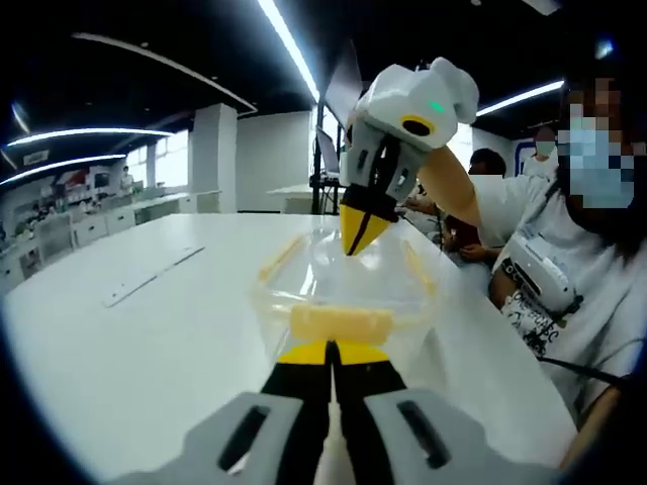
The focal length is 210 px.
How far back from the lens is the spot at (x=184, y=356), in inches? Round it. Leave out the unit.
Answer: 6
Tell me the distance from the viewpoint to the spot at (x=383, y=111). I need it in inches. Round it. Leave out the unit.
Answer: 5
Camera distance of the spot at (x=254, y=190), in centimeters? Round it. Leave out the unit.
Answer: 486
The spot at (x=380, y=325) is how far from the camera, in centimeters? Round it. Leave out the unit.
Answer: 12
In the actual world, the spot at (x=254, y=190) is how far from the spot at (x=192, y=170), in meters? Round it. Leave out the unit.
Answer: 1.62
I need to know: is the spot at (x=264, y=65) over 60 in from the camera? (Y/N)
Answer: Y
